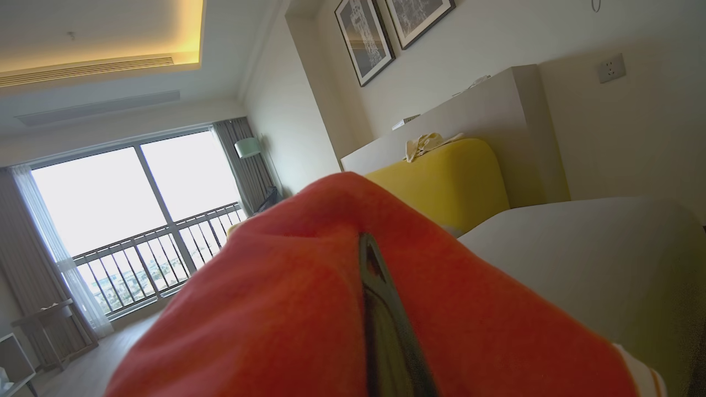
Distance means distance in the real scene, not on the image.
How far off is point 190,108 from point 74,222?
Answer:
5.7 feet.
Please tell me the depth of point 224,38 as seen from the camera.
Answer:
8.0 feet.
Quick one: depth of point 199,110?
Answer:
10.9 feet.
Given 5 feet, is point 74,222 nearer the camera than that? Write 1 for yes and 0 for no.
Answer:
0
